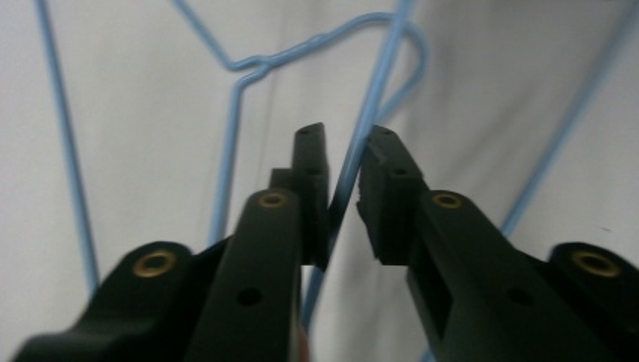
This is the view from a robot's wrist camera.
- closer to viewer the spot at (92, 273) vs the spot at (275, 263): The spot at (275, 263)
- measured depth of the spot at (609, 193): 15.9 centimeters
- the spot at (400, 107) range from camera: 17.0 centimeters
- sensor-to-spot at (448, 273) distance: 6.5 centimeters
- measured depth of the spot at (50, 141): 17.6 centimeters
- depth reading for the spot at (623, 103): 16.5 centimeters
